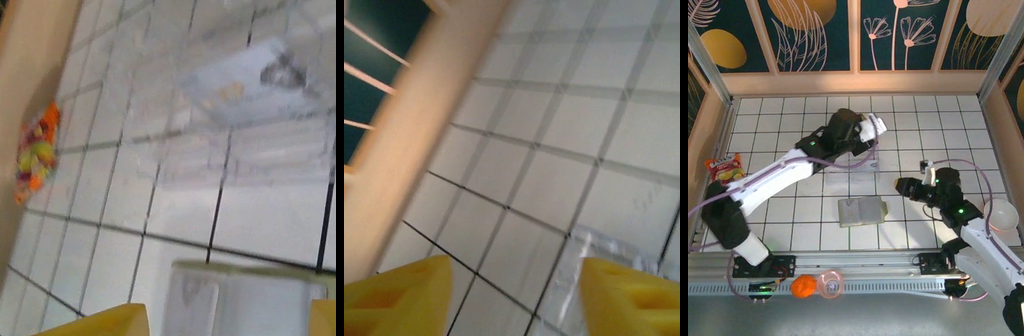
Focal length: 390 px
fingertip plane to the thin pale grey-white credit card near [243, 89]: 170 millimetres
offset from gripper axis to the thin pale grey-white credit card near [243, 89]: right: 13 millimetres / up: 14 millimetres
